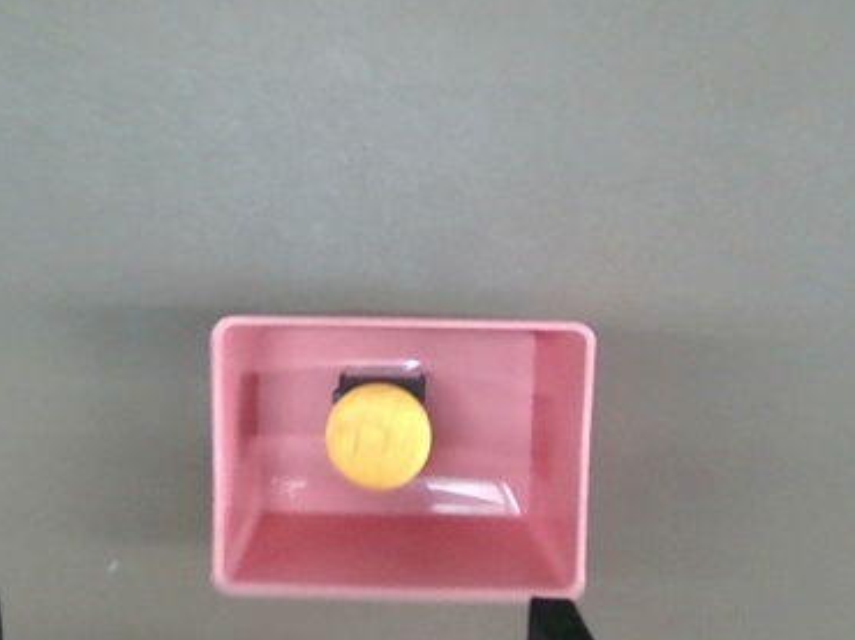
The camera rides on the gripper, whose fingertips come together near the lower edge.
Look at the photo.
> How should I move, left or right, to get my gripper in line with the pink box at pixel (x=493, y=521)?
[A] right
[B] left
[A] right
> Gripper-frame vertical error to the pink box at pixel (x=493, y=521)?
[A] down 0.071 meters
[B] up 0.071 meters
[A] down 0.071 meters
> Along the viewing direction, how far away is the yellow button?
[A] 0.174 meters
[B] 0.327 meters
[B] 0.327 meters
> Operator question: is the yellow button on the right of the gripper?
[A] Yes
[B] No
[A] Yes
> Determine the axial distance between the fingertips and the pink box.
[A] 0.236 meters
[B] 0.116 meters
[A] 0.236 meters
